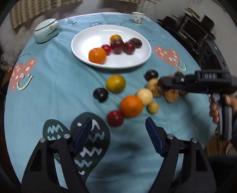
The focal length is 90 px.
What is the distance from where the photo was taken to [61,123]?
0.487 feet

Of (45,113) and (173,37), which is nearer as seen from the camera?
(45,113)

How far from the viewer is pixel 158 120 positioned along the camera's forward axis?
7.42 inches

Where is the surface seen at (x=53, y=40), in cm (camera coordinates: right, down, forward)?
(-26.8, -22.3, 25.4)

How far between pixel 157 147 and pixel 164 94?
0.183 m

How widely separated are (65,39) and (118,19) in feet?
1.138

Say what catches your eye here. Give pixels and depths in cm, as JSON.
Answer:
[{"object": "yellow-green fruit", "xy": [116, 83], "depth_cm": 17.9}, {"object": "white plate", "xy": [83, 43], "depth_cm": 25.5}, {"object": "red fruit", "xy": [115, 118], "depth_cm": 15.6}]

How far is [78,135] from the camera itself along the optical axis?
0.075m

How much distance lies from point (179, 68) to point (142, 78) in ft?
0.681

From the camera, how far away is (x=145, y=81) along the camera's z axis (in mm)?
232

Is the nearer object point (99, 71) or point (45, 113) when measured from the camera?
point (45, 113)

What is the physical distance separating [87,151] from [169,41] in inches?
22.65

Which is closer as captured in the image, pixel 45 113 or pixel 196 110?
pixel 45 113

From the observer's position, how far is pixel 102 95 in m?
0.176

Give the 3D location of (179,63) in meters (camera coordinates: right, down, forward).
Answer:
(0.271, -0.136, 0.318)

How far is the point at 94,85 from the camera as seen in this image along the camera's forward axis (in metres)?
0.201

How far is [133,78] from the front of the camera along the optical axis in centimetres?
23.0

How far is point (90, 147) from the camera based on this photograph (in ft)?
0.466
